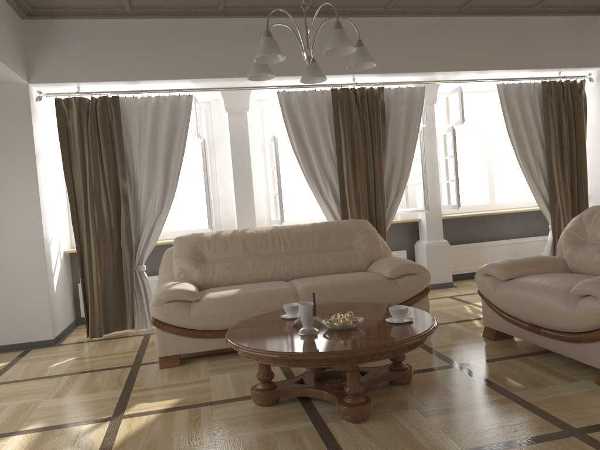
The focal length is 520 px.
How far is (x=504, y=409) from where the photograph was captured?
251cm

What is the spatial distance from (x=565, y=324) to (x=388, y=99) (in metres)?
3.16

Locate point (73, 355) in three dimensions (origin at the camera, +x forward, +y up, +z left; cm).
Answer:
(418, -105, 182)

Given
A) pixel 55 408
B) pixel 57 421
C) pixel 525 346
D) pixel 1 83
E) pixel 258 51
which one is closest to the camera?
pixel 258 51

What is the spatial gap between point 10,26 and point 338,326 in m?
3.61

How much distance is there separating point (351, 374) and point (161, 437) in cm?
97

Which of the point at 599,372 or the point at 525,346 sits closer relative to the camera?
the point at 599,372

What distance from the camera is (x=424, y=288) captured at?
399 centimetres

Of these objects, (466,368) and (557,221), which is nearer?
(466,368)

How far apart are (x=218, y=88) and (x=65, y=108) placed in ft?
4.56

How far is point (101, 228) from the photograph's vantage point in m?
4.75

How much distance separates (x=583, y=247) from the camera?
11.4ft

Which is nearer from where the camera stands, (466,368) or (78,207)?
(466,368)

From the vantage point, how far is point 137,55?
469cm

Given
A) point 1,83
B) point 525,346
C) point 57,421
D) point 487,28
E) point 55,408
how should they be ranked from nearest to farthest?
point 57,421 → point 55,408 → point 525,346 → point 1,83 → point 487,28

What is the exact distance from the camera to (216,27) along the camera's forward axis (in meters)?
4.82

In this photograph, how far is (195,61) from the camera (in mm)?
4792

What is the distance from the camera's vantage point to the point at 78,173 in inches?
185

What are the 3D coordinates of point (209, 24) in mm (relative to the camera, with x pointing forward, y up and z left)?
(4809, 1857, 838)

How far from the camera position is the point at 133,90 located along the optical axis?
188 inches

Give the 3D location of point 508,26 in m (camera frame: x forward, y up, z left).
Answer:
(5.43, 2.07, -2.18)

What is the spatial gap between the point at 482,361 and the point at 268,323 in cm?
136

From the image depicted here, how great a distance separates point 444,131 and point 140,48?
339 cm
